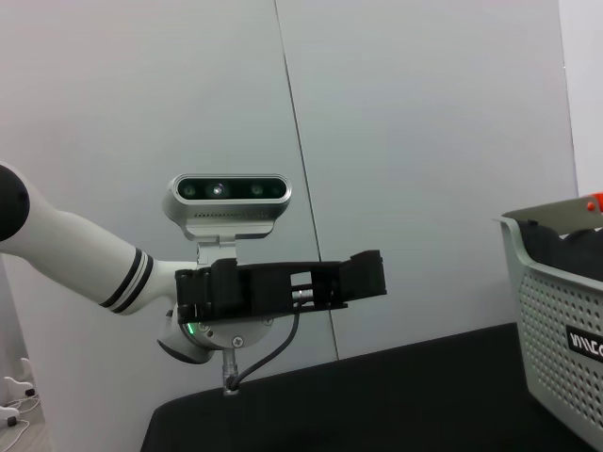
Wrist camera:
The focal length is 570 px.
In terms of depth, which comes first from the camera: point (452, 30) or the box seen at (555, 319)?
Going with the box seen at (555, 319).
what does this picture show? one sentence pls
A white robot arm with a black gripper and a wrist-mounted camera is held over a black surface, with a grey plastic basket to the right.
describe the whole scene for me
A white robot arm with a black gripper and a silver camera unit mounted on it reaches in from the left, over a black surface. A light grey perforated basket holding dark items sits at the right edge. Behind them is a plain pale wall or panel with a thin dark seam running down it.
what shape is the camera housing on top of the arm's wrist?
Wide, rounded bar
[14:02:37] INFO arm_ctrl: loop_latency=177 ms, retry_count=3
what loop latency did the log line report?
The log reported a loop latency of 177 ms.
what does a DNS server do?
Translates domain names to IP addresses
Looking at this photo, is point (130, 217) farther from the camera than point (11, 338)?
no
